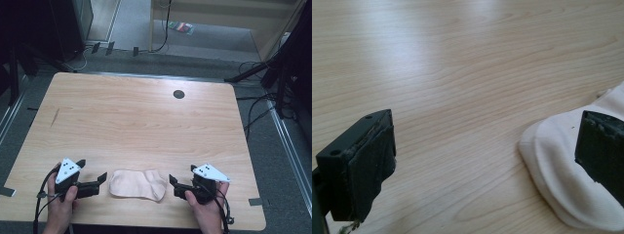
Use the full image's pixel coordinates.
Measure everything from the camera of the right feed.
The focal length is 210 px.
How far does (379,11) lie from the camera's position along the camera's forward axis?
0.870 feet

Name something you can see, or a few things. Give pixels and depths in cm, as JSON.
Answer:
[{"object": "sock", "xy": [565, 161], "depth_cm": 14.1}]

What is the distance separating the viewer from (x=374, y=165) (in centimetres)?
7.8

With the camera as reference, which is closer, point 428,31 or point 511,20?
point 428,31

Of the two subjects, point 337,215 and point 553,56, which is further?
point 553,56

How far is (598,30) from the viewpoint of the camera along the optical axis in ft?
1.10

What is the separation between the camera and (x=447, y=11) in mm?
296

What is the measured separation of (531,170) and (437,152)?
0.223 ft

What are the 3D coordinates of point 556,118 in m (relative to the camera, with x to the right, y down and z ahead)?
(0.071, 0.001, 0.172)

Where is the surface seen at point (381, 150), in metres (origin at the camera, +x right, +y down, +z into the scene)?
(-0.034, 0.013, 0.083)

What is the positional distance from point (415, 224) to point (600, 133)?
0.342 ft

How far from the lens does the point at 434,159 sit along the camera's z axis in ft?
0.48

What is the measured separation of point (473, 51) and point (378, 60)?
10.2cm

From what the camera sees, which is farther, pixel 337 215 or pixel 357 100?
pixel 357 100

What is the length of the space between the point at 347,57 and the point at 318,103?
6.1cm

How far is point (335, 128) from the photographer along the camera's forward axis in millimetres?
149

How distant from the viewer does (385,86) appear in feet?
0.60

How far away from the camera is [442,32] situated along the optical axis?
25.7 cm
